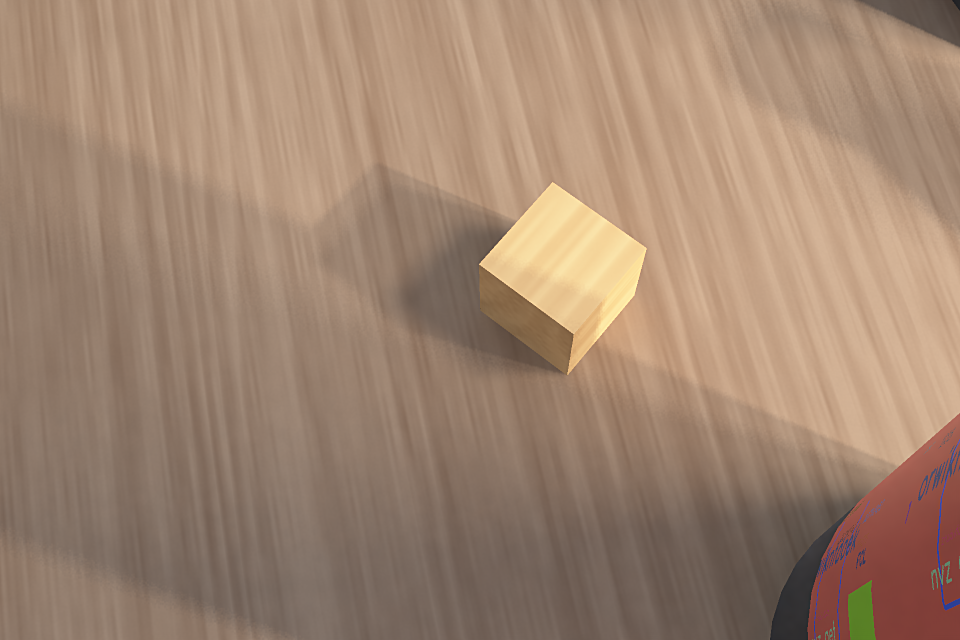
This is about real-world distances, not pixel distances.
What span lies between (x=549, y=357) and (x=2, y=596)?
0.147 m

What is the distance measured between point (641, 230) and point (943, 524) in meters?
0.166

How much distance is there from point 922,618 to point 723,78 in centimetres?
20.2

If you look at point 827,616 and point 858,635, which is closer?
point 858,635

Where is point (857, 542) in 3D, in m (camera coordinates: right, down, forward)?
(0.071, 0.042, 0.230)

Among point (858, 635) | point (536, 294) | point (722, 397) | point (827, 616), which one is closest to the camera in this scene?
point (858, 635)

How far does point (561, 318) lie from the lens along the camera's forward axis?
29.4 cm

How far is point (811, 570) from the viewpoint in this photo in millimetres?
268

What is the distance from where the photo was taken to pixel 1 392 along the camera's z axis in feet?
1.047

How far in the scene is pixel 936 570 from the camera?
180 mm

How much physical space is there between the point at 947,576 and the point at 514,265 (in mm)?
145

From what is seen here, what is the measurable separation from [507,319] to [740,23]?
0.391ft

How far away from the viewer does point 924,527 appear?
0.618 ft

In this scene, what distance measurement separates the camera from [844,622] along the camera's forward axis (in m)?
0.228

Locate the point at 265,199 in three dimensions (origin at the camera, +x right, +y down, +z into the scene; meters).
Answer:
(-0.059, -0.033, 0.340)

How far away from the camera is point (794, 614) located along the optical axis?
0.271 m

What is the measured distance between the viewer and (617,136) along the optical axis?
346 millimetres

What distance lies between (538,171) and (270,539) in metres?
0.124

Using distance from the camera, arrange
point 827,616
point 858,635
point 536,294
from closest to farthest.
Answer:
point 858,635 → point 827,616 → point 536,294

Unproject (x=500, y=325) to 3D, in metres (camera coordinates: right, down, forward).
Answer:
(0.005, 0.001, 0.324)

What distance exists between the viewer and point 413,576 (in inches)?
11.80

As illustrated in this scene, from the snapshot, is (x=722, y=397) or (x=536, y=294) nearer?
(x=536, y=294)
